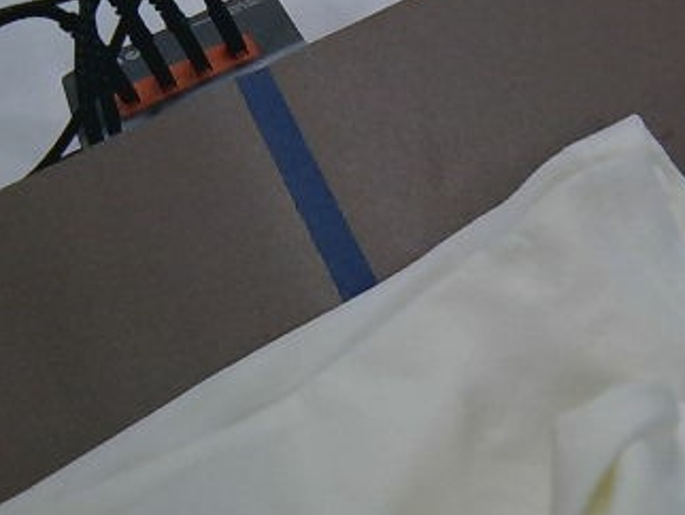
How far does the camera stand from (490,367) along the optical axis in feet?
0.72

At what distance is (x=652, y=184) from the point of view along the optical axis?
0.746 feet

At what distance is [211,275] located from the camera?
26.5 centimetres

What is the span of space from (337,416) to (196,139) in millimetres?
99

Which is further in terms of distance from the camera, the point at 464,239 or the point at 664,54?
the point at 664,54

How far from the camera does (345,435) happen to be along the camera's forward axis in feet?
0.73

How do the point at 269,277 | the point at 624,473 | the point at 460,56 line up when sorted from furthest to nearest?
the point at 460,56
the point at 269,277
the point at 624,473

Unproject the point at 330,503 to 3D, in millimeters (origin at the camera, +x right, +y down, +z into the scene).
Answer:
(-3, 54, 215)

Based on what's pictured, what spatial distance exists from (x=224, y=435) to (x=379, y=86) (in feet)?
0.36

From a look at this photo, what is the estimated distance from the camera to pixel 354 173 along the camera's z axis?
27.2 centimetres

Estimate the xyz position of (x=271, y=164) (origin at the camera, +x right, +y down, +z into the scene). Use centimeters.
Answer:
(-1.9, -2.5, 27.8)

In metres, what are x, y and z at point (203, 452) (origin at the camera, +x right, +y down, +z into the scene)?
(-0.032, 0.045, 0.229)

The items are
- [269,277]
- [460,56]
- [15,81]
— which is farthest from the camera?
[15,81]

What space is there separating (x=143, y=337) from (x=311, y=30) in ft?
0.69

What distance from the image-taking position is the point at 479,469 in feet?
0.69

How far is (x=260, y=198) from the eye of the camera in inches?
10.77

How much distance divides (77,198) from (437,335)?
116 mm

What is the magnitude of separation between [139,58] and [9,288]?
15.7 centimetres

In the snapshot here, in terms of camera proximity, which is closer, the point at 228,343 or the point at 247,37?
the point at 228,343

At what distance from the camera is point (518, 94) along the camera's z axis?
10.78 inches

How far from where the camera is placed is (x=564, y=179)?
9.04 inches

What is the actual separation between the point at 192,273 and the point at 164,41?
6.70 inches

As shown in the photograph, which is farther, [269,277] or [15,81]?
[15,81]
